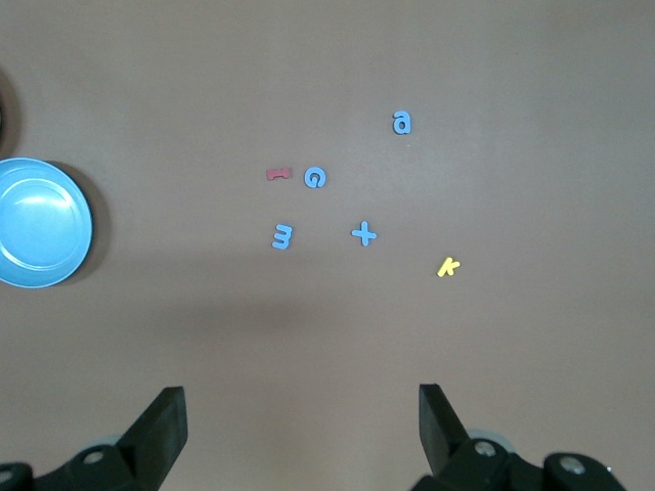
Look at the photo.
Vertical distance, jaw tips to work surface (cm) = 45.9
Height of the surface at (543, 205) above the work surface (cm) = 0.0
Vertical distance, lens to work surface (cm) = 61.5
